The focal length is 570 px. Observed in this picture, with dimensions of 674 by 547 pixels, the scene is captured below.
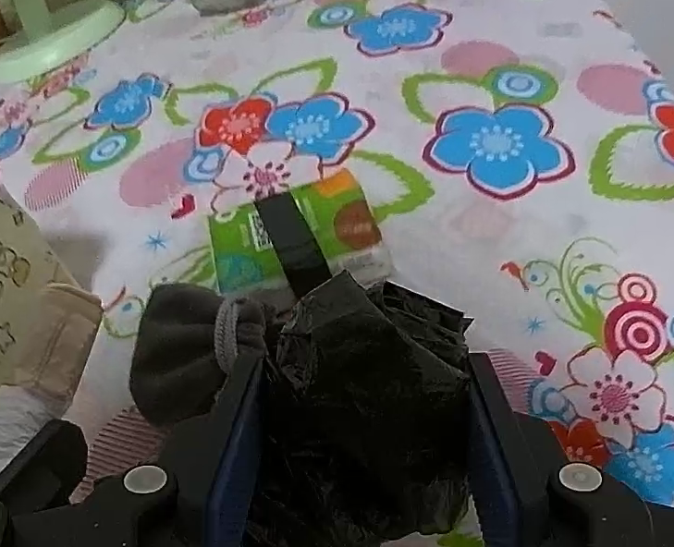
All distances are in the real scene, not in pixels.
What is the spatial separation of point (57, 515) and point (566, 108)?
32.0 cm

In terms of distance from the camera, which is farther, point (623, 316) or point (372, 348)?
point (623, 316)

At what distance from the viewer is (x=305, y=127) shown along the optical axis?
33.8 cm

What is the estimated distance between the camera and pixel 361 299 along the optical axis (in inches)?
4.19

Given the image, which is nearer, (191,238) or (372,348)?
(372,348)

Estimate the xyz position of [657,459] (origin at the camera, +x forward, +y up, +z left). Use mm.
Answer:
(168, -67, -110)

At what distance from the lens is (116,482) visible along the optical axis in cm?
7.9

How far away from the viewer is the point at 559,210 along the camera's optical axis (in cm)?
25.4

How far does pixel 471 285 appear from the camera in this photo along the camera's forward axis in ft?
0.773

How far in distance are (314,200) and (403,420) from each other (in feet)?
0.527

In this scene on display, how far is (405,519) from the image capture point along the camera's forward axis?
0.117 m

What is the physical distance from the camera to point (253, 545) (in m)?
0.118

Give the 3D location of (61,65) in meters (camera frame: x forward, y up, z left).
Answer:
(0.516, 0.211, 0.291)

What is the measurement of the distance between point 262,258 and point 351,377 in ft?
0.452

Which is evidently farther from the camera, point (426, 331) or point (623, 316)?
point (623, 316)

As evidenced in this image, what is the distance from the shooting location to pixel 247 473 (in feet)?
0.325

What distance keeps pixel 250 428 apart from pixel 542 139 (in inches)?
9.78

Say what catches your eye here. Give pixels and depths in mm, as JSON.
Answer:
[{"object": "crumpled black plastic bag", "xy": [356, 407], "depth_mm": 105}, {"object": "green tissue pack", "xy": [300, 232], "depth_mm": 241}]
